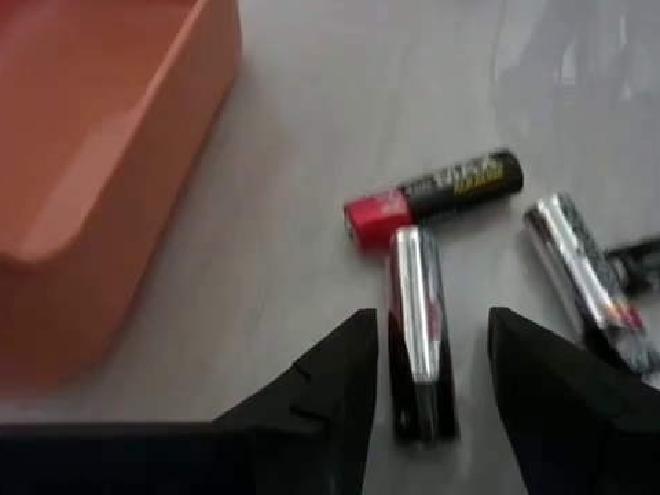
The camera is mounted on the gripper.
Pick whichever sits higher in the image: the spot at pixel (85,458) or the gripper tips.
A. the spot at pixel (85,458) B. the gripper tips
B.
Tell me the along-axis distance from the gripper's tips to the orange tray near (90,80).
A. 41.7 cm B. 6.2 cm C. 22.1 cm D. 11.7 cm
B.
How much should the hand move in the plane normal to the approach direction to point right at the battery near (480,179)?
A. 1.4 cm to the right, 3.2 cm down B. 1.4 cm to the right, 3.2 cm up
B.
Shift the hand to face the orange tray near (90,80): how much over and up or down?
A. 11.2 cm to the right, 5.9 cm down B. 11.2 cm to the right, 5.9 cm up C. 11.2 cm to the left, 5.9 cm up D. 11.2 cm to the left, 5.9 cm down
C.
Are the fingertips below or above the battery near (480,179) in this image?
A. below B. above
A.
